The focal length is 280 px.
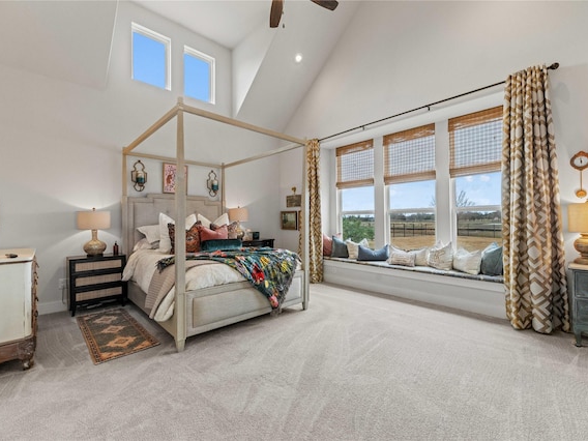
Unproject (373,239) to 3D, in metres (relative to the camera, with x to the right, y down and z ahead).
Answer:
(1.41, 0.34, 5.01)

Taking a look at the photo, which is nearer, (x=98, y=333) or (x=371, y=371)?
(x=371, y=371)

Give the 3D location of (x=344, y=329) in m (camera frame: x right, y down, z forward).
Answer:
(0.52, 1.12, 2.89)

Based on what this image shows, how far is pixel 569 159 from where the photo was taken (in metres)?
2.84

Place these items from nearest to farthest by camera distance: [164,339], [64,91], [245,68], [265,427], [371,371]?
[265,427]
[371,371]
[164,339]
[64,91]
[245,68]

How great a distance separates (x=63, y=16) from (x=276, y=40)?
278cm

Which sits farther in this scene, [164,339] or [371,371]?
[164,339]

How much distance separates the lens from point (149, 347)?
2547 mm

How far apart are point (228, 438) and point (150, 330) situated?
1848 mm

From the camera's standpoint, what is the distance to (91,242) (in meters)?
3.65

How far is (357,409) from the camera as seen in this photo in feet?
5.52

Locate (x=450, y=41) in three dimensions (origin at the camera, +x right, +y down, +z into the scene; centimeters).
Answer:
(205, -233, 367)

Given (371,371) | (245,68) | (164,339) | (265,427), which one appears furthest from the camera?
(245,68)

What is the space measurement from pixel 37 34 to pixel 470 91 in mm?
5070

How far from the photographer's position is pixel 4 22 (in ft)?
9.87

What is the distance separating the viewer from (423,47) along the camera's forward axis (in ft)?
12.9

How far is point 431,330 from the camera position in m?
2.85

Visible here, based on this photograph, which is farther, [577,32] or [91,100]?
[91,100]

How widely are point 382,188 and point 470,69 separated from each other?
79.2 inches

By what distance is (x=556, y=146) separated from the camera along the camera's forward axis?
2.91 meters

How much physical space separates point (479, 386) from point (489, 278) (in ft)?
5.77

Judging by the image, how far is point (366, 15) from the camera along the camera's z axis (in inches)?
182

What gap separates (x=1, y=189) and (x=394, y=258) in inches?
201
